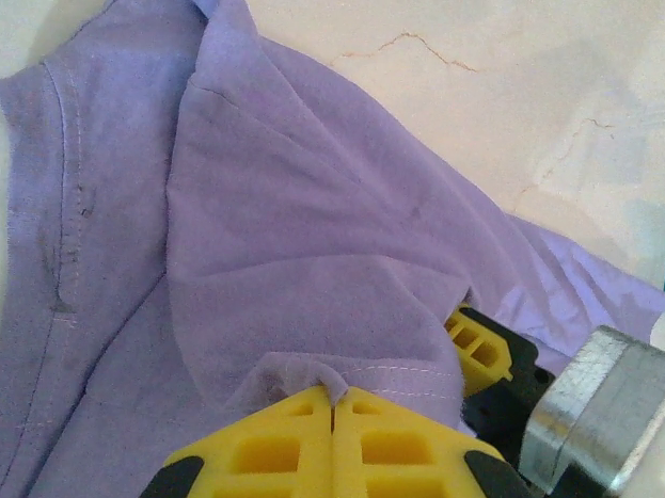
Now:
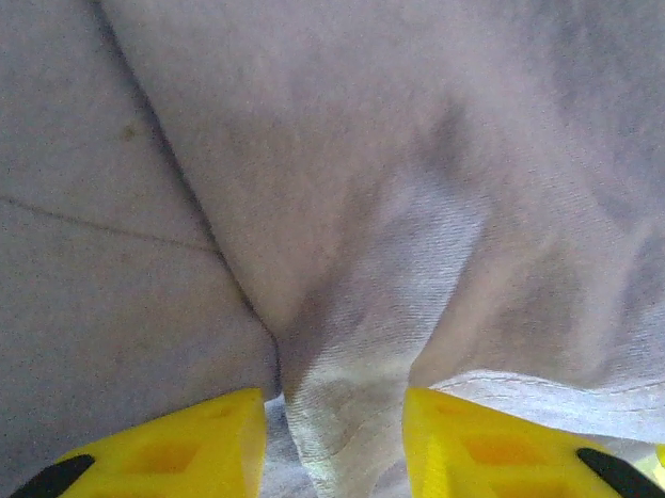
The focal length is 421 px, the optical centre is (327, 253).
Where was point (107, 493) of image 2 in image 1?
on the gripper
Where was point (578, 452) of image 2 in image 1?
on the gripper
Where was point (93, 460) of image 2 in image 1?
on the gripper
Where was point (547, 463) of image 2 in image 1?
on the gripper
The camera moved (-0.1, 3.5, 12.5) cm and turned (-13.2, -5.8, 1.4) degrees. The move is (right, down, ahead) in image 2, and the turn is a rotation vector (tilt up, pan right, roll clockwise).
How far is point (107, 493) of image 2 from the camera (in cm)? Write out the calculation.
Same point in image 1: it moves with the camera, so can't triangulate
Depth ≈ 5.8 cm
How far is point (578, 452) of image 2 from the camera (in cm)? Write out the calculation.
Same point in image 1: it moves with the camera, so can't triangulate
Depth ≈ 6.3 cm
